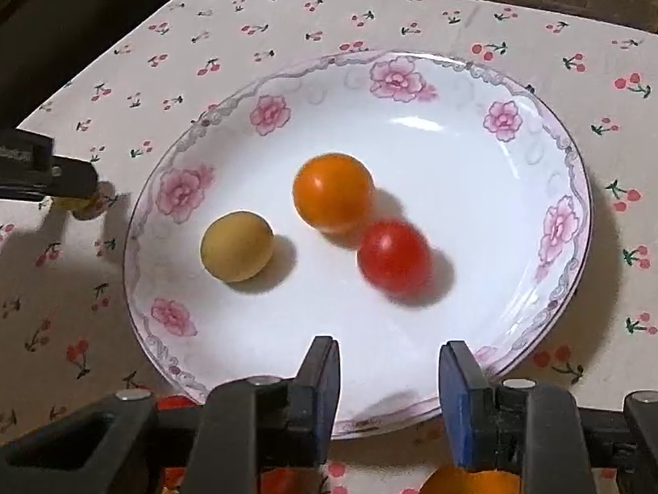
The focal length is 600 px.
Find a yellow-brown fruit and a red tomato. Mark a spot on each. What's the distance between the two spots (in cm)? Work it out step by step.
Yellow-brown fruit: at (237, 247), depth ~ 23.1 cm
Red tomato: at (394, 261), depth ~ 21.3 cm
Difference across the image ~ 6.1 cm
Depth difference = 23.1 - 21.3 = 1.8 cm
Straight-line distance = sqrt(difference across the image**2 + depth difference**2) = sqrt(6.1**2 + 1.8**2) = 6.4 cm
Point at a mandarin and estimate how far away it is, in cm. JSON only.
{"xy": [469, 493], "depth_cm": 15.9}
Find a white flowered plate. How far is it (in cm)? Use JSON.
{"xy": [510, 122], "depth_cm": 25.3}
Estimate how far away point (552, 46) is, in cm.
30.8
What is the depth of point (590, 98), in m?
0.284
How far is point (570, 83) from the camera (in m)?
0.292
